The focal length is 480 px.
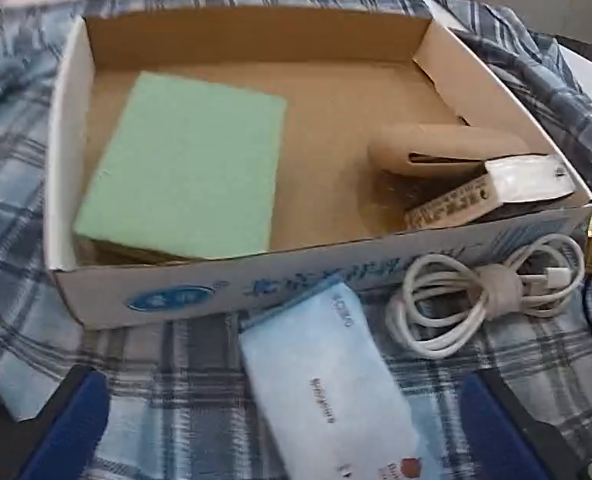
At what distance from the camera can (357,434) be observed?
0.427 feet

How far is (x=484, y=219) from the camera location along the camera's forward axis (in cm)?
17.7

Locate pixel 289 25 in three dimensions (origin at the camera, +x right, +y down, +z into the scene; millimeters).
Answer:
(-4, -137, 281)

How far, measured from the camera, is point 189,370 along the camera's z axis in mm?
163

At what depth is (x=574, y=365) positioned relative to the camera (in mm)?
190

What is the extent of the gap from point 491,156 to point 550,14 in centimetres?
154.1

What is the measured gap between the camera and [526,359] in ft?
0.626

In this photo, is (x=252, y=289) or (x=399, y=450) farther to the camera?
(x=252, y=289)

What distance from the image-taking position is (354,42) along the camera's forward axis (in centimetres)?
30.3

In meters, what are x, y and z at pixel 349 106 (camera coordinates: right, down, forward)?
(0.033, -0.081, 0.280)

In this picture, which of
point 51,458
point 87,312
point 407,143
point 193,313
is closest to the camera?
point 51,458

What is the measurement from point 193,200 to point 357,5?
31.7cm

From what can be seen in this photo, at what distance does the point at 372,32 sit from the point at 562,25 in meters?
1.512

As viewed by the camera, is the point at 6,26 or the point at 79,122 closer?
the point at 79,122

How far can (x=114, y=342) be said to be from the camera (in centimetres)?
16.2

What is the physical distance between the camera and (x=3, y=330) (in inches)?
5.78

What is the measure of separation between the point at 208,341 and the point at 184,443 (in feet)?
0.132

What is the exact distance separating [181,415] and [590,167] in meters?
0.284

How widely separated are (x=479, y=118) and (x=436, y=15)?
0.207 m

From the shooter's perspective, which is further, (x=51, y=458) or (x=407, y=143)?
(x=407, y=143)

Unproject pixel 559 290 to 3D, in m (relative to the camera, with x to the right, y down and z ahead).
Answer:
(0.128, 0.024, 0.204)

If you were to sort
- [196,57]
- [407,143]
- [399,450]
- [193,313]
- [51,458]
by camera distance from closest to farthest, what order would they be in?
1. [51,458]
2. [399,450]
3. [193,313]
4. [407,143]
5. [196,57]

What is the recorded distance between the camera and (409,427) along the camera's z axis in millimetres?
127
